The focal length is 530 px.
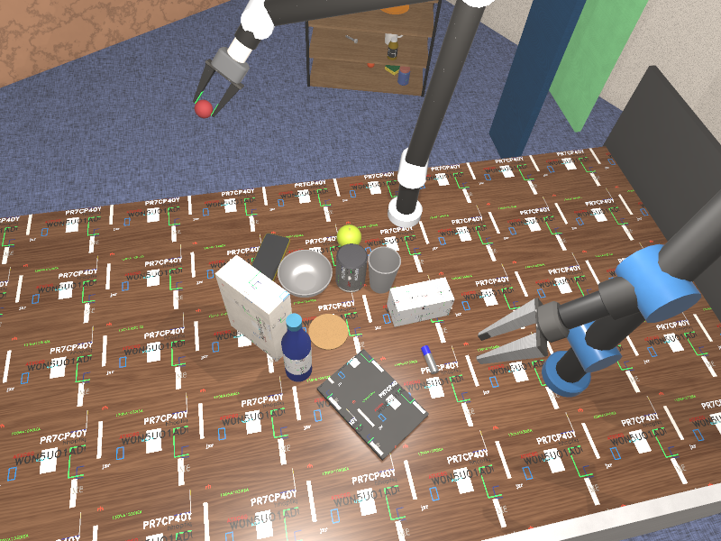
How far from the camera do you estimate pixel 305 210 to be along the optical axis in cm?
145.4

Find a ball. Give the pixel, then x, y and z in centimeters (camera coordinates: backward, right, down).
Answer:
[203, 108], at (-125.5, -37.0, -38.1)

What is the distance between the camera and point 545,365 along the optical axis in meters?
1.20

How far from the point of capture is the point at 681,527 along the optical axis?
5.787 ft

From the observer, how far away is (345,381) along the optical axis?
117.6cm

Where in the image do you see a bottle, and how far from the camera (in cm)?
(296, 350), 105.9 cm

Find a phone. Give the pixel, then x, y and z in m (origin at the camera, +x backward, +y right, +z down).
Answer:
(270, 254), at (-1.357, -0.228, -0.040)

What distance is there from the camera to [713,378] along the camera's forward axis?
4.081 ft

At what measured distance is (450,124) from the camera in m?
2.80

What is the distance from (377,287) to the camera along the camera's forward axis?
1.29 meters

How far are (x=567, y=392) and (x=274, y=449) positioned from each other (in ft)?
2.12

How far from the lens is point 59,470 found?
3.455ft

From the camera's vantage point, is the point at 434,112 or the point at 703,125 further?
the point at 703,125

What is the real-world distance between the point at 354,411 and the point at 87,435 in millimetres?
550

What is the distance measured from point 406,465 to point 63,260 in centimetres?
96.1

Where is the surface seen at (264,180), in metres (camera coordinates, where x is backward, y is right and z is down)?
(-2.509, -0.452, -0.422)

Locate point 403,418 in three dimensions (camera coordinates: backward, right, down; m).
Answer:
(-1.137, 0.091, 0.316)

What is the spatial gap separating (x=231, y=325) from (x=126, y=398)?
0.27 m

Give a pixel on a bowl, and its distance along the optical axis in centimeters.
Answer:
[305, 273], 133.6 centimeters

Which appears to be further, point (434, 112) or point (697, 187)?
point (697, 187)

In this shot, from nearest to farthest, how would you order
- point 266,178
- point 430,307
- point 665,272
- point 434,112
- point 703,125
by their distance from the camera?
point 665,272 → point 434,112 → point 430,307 → point 703,125 → point 266,178
